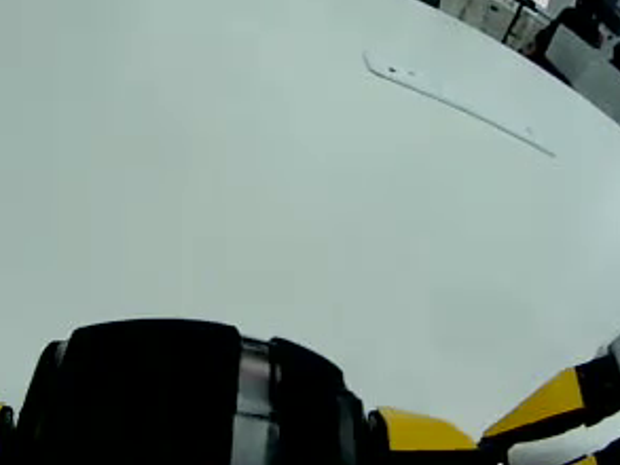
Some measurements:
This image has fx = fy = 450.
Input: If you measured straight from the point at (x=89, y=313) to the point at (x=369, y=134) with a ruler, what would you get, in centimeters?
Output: Roughly 26.1 cm
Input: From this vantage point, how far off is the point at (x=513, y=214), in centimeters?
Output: Roughly 36.9 cm
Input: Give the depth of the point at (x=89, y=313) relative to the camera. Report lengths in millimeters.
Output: Roughly 164 mm
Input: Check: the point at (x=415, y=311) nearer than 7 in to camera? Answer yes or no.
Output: No
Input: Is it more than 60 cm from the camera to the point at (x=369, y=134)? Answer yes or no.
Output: No
